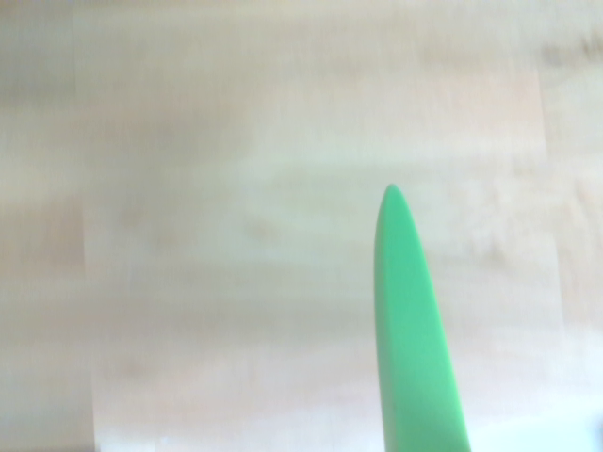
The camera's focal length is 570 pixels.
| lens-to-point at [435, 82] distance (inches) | 12 |
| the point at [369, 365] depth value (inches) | 12 |
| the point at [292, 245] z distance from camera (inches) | 12 |
